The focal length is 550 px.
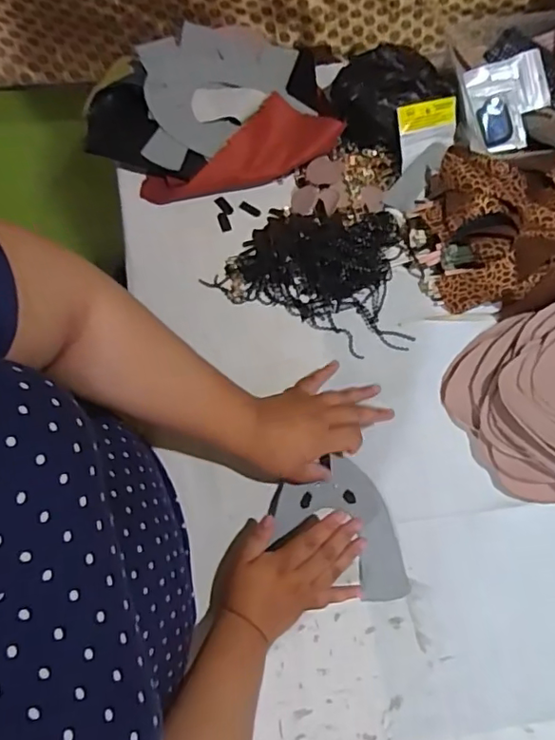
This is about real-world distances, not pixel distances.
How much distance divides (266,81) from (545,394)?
0.52m

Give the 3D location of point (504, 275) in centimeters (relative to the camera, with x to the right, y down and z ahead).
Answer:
(26.2, -11.0, 63.8)

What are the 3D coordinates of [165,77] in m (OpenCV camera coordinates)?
(-0.144, -0.377, 0.711)

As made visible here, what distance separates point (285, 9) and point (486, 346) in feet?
1.79

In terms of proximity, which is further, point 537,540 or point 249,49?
point 249,49

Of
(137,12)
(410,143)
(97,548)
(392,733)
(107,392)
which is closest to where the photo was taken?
(97,548)

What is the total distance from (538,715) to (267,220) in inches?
25.17

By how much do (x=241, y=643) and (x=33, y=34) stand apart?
2.756 feet

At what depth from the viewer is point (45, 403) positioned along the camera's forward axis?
30.5 cm

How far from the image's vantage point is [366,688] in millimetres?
592

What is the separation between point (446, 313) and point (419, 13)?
18.04 inches

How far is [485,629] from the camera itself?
1.978 feet

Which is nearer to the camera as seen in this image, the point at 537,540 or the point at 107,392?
the point at 107,392

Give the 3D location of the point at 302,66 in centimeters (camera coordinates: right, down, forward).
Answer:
(3.4, -40.7, 73.7)

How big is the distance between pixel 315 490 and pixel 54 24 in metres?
0.73

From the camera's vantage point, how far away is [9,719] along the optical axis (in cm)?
22.6

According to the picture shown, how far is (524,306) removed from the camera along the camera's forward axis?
2.208 feet

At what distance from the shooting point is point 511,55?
0.69 metres

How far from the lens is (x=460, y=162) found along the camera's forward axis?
64.7 cm

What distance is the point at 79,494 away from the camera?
0.992 ft

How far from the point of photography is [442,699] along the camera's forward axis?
0.59 m

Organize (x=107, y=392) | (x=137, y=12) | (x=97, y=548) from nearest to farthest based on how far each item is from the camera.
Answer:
(x=97, y=548) < (x=107, y=392) < (x=137, y=12)

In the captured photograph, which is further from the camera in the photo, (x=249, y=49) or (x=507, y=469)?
(x=249, y=49)
